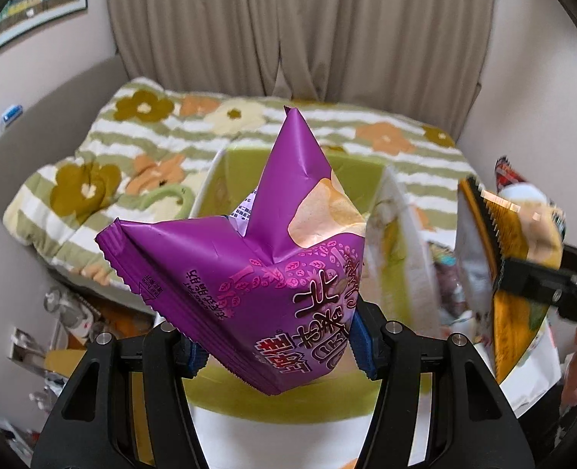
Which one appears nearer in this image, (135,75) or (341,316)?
(341,316)

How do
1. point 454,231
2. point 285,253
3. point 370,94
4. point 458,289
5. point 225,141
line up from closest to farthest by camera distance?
1. point 285,253
2. point 458,289
3. point 454,231
4. point 225,141
5. point 370,94

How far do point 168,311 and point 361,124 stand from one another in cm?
119.8

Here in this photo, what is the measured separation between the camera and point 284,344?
0.077 meters

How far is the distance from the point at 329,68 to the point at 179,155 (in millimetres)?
933

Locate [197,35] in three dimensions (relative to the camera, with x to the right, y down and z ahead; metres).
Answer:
(-0.497, -1.098, 0.877)

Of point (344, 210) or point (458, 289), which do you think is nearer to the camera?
point (344, 210)

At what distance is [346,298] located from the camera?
80mm

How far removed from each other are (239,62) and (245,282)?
1426 millimetres

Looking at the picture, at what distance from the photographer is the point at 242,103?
3.436 ft

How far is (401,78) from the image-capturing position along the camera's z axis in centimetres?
97.6

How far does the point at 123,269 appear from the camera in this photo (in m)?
0.053

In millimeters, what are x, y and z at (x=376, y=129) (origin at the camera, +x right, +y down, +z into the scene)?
(442, -514, 1028)

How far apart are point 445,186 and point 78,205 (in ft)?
4.665

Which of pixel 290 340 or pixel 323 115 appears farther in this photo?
pixel 323 115

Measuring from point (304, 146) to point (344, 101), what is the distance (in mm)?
1375

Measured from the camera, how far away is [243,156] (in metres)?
0.332

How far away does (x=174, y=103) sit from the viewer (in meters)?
0.995

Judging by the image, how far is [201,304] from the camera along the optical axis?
6.3 centimetres

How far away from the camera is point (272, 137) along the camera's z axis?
948 millimetres

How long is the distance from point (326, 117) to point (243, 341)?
1.175m

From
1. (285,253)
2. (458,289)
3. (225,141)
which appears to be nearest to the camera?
(285,253)

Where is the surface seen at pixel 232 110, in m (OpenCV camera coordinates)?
(-0.269, -0.604, 1.011)
